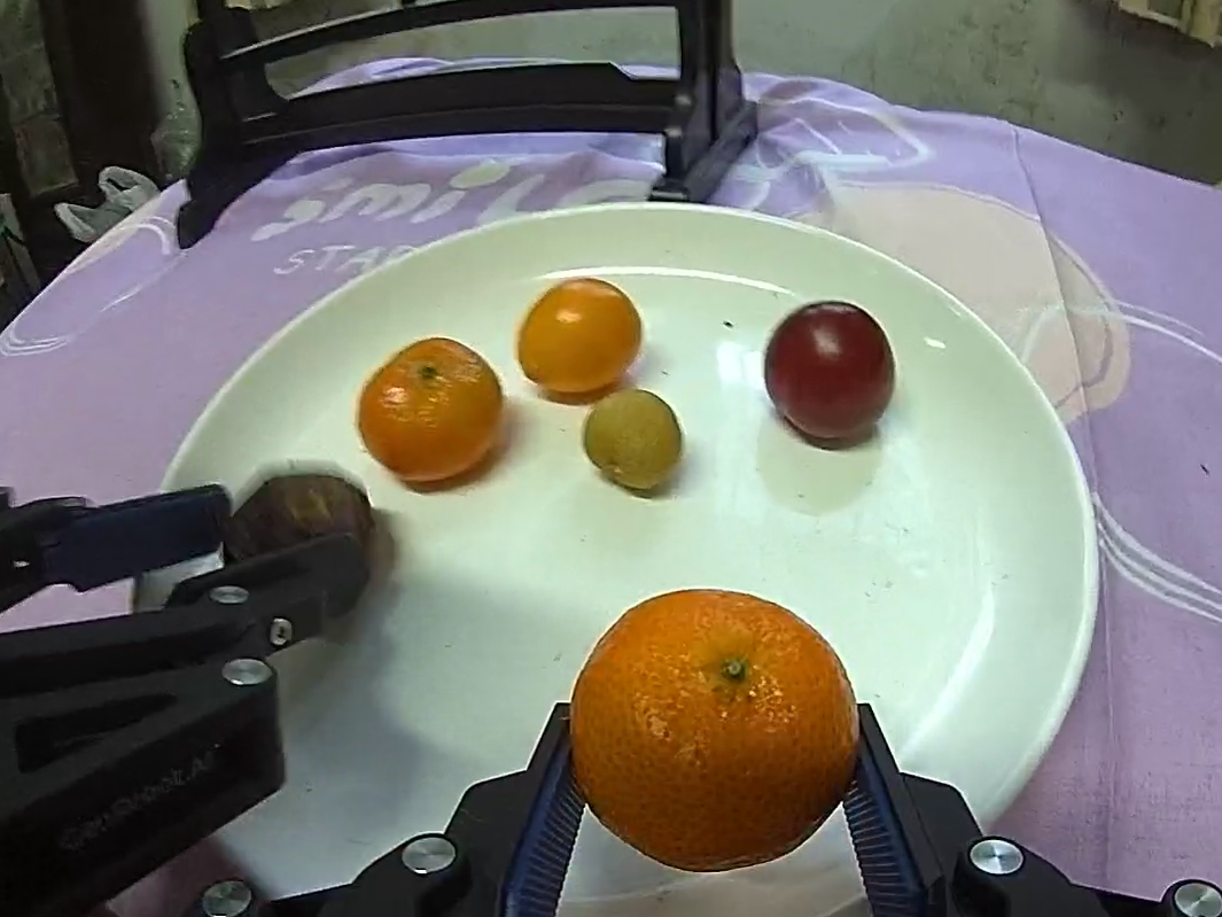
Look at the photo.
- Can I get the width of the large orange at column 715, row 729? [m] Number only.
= 0.042
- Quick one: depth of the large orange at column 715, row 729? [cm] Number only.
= 9.1
